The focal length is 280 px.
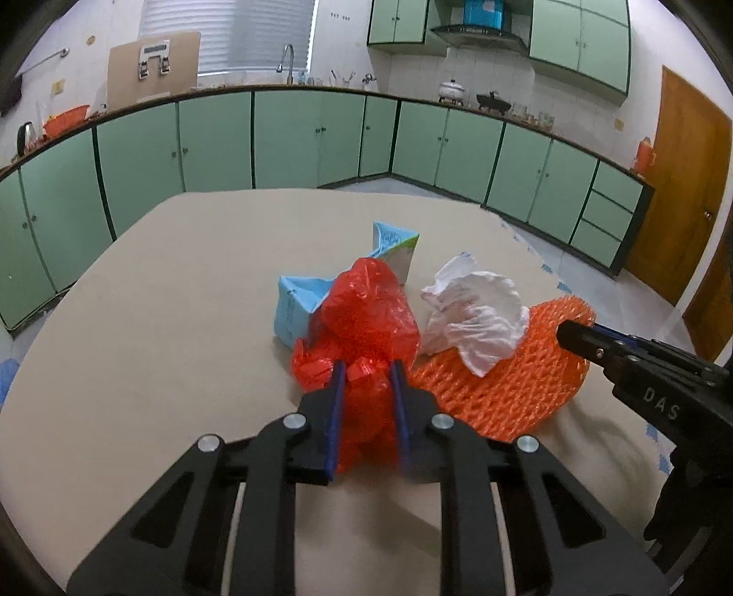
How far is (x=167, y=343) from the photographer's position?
0.164m

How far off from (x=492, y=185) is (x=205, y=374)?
2.238 m

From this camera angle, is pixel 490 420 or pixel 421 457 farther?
pixel 490 420

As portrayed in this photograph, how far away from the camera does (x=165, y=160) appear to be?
98.2cm

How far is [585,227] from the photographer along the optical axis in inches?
60.41

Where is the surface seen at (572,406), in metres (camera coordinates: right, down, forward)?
(0.142, 0.074, 0.150)

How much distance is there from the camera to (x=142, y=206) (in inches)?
39.38

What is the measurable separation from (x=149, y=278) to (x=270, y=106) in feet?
5.067

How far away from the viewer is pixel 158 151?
0.929 m

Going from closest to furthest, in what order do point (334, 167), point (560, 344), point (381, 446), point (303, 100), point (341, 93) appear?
1. point (381, 446)
2. point (560, 344)
3. point (303, 100)
4. point (341, 93)
5. point (334, 167)

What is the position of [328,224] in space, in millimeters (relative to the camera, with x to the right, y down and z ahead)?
(-48, -89, 317)

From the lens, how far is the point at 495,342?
0.131 metres

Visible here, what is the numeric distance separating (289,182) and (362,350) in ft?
5.922

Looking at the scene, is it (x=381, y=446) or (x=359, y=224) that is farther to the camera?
(x=359, y=224)

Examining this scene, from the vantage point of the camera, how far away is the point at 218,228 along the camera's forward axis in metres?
0.299

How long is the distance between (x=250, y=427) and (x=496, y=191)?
223.2 centimetres

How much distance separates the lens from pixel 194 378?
14.8 cm

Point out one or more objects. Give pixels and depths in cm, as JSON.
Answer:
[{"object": "red plastic bag", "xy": [367, 321], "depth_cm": 12.2}, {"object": "bench", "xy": [183, 275], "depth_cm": 22.4}]
